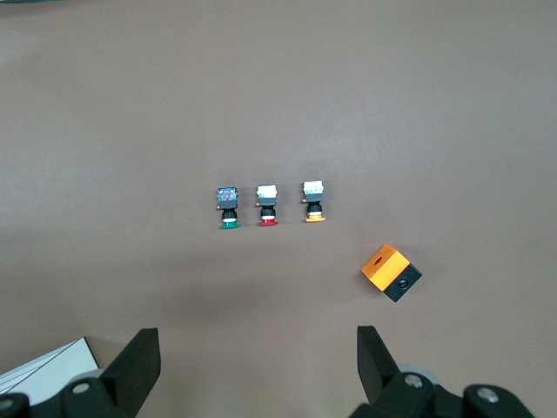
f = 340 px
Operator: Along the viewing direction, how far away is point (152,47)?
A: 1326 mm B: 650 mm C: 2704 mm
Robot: B
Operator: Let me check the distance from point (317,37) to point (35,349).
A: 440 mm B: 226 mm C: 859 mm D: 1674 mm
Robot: C
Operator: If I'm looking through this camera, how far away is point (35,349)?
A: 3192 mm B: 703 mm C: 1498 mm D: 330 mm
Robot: B
